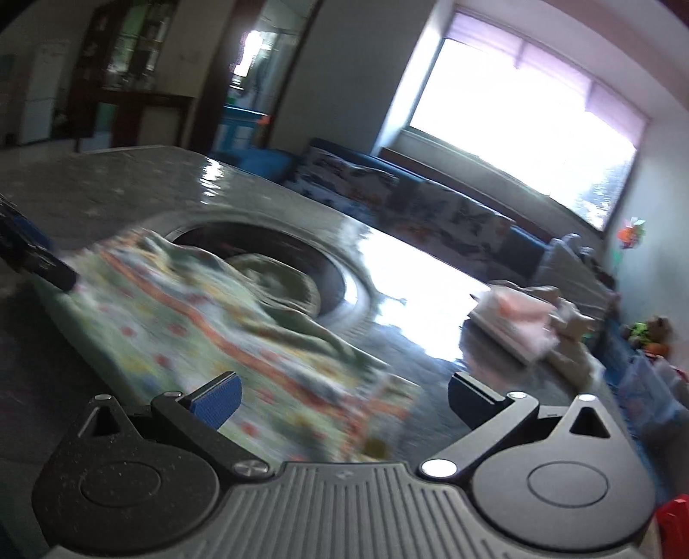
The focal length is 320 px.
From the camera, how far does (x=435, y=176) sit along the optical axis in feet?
7.060

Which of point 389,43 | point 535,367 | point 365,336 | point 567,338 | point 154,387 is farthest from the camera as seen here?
point 389,43

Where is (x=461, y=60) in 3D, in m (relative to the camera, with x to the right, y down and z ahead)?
(1.032, -2.087, 2.125)

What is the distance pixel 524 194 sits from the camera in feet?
7.411

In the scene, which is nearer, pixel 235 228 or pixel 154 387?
pixel 154 387

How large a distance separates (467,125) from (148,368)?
115.25 inches

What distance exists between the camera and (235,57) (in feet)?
7.050

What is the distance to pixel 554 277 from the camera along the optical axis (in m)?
1.625

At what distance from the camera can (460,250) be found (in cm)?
175.4

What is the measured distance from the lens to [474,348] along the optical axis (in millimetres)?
371

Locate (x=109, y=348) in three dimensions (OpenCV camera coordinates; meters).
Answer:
(-0.150, 0.033, 0.161)

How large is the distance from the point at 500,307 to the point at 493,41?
295.4cm

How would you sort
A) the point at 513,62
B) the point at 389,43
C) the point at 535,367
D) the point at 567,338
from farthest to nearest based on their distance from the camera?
the point at 513,62
the point at 389,43
the point at 567,338
the point at 535,367

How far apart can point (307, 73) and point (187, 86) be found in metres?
1.242

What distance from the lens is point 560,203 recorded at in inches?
90.14

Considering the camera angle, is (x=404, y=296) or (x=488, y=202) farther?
(x=488, y=202)

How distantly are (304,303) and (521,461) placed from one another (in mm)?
266

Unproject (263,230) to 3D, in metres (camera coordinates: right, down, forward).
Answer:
(-0.119, -0.096, 0.453)

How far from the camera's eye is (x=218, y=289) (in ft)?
0.839

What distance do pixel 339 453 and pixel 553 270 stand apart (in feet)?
6.400

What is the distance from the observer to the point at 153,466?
0.159 ft

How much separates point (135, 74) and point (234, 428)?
3.515m

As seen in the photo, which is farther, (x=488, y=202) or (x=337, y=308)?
(x=488, y=202)
